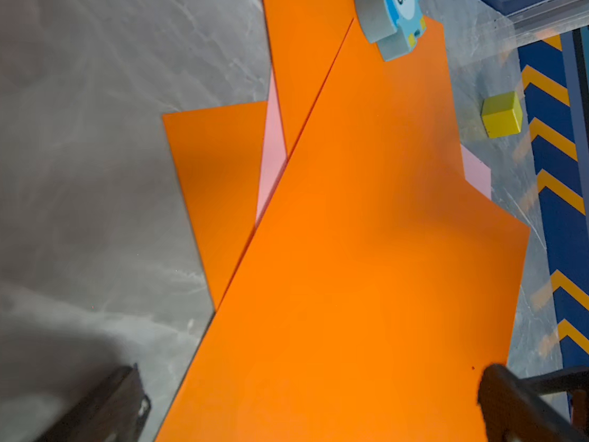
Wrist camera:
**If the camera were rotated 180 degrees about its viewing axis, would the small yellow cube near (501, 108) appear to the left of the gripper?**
Yes.

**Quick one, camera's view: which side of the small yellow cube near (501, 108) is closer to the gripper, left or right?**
Left.

